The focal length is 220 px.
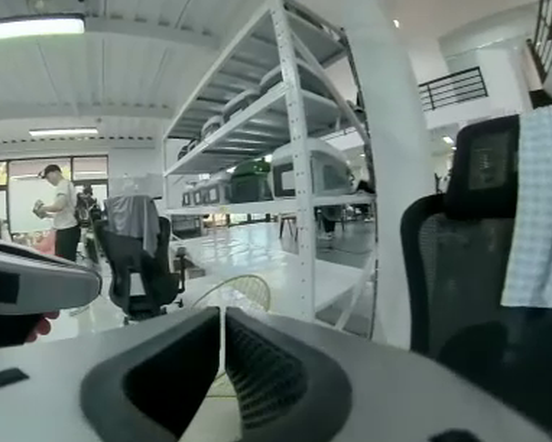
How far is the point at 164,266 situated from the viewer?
129.0cm

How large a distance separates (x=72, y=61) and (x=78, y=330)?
287.9 centimetres

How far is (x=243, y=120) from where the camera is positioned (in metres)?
0.89

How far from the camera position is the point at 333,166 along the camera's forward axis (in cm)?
87.3

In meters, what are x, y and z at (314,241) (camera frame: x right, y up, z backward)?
(0.125, -0.068, -0.725)

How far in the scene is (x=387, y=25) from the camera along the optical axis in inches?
29.58

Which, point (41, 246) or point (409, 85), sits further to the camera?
point (41, 246)

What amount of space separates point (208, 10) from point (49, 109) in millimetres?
2865

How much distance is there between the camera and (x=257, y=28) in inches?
30.77

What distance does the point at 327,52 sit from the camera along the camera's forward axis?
1.06 meters

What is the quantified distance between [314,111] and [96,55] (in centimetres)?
254.9

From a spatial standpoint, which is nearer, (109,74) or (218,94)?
(218,94)

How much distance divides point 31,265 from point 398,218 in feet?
3.50

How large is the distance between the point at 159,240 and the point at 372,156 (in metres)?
1.23

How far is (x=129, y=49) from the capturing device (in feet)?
5.33

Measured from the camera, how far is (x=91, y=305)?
1762 millimetres

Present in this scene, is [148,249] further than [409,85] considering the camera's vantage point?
Yes

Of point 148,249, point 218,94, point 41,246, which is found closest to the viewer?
point 148,249

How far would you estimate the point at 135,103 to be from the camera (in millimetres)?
2784

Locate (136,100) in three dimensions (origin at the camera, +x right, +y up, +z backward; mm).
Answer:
(-2151, 1942, -2705)

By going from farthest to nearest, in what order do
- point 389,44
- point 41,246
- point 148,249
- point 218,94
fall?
point 41,246 → point 218,94 → point 148,249 → point 389,44

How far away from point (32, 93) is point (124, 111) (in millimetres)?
1483

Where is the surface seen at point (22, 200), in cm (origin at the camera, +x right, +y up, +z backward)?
(-499.4, 32.5, -254.7)
